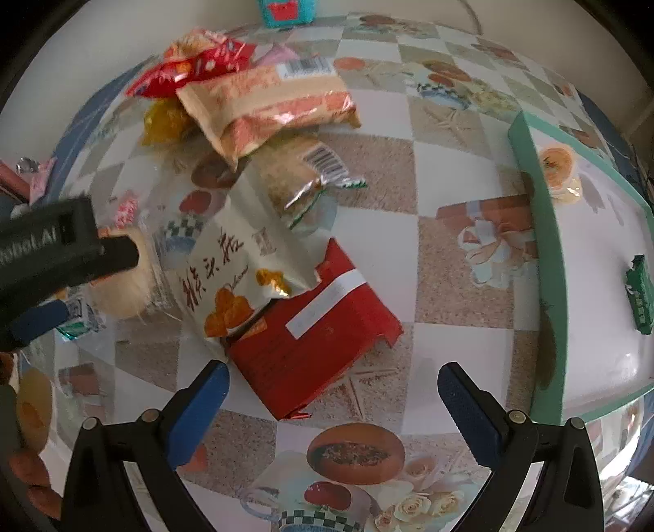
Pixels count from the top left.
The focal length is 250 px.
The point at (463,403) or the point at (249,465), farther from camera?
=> the point at (249,465)
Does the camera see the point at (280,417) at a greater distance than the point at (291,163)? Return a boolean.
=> false
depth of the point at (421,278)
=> approximately 5.1 in
